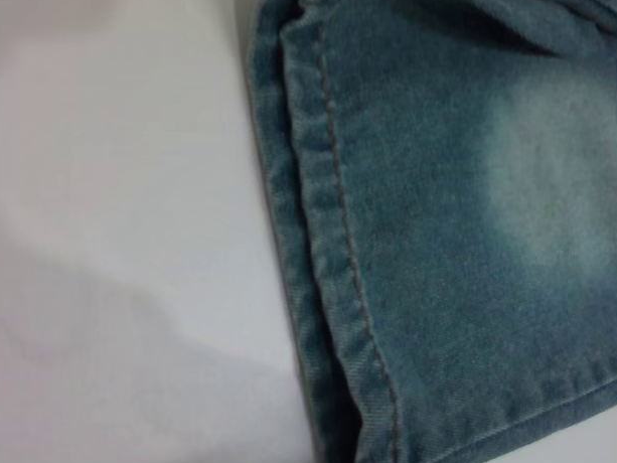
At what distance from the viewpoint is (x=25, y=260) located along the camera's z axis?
0.138m

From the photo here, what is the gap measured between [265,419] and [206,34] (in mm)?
108

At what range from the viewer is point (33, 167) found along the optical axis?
0.140 metres

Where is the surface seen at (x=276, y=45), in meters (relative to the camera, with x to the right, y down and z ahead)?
(-0.009, -0.052, 0.173)

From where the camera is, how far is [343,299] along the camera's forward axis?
18.5cm

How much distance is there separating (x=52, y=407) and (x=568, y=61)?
239 millimetres

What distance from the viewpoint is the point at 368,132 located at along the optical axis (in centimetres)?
19.6

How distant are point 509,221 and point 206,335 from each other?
0.134 meters

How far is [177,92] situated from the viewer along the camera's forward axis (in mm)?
162

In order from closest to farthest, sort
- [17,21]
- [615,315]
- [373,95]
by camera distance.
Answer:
[17,21] < [373,95] < [615,315]

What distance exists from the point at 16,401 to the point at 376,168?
121mm

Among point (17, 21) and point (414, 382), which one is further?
point (414, 382)

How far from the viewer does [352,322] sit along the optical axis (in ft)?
0.613

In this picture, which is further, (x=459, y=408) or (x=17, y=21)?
(x=459, y=408)

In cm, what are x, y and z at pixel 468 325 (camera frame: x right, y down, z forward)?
(5.7, 3.4, 22.1)

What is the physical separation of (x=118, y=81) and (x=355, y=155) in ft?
0.245

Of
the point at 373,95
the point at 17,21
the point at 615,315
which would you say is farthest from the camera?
the point at 615,315

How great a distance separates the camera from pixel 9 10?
0.456 feet

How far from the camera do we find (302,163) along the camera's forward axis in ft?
0.589

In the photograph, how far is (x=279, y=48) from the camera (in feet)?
0.572

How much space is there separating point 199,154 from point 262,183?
2.1 centimetres

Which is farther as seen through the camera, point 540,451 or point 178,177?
point 540,451

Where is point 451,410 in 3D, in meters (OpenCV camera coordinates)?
(0.049, 0.061, 0.210)
